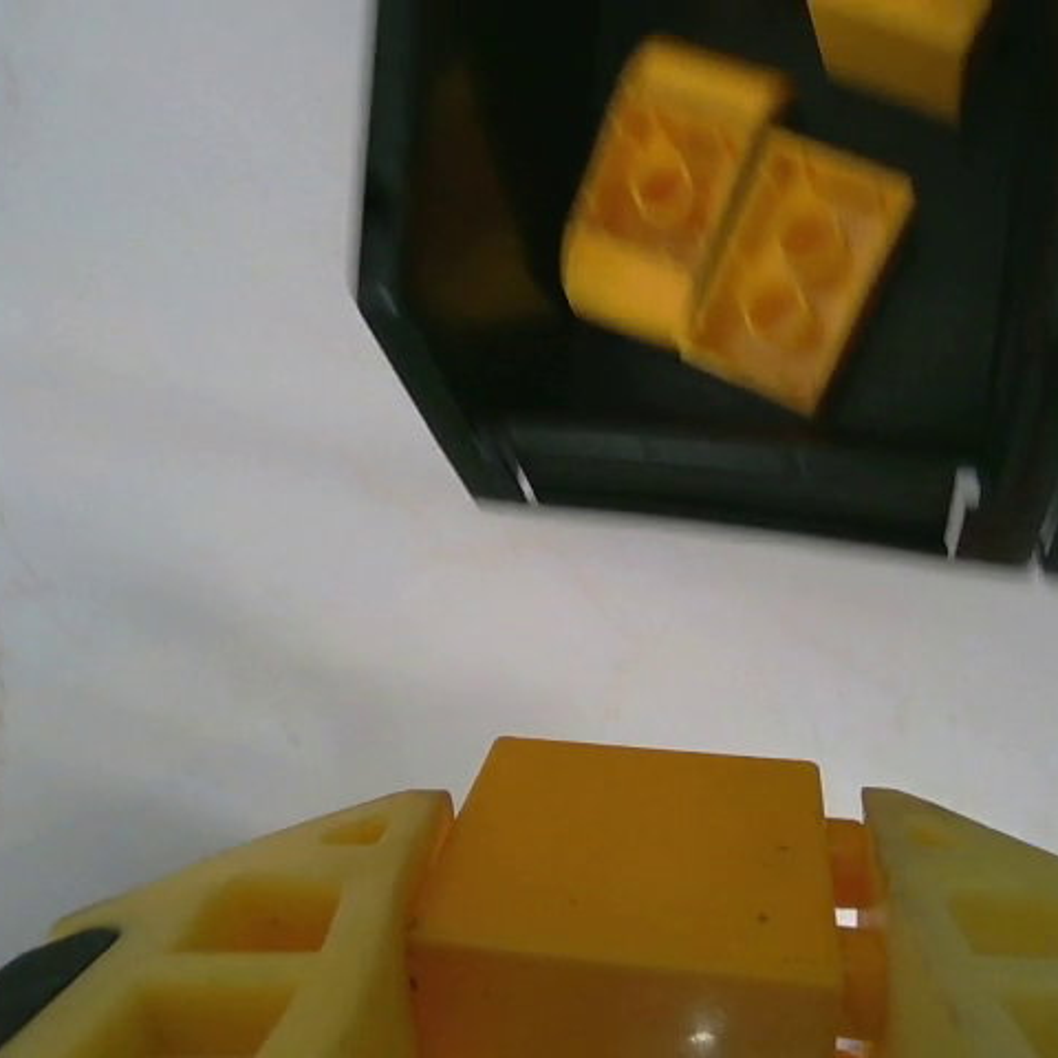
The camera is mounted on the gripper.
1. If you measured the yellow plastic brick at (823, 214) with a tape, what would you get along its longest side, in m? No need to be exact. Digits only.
0.05
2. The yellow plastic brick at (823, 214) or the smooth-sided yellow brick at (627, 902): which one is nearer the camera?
smooth-sided yellow brick
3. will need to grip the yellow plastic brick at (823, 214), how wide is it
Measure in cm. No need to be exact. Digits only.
3
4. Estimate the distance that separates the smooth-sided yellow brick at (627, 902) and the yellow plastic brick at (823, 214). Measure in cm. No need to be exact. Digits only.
15
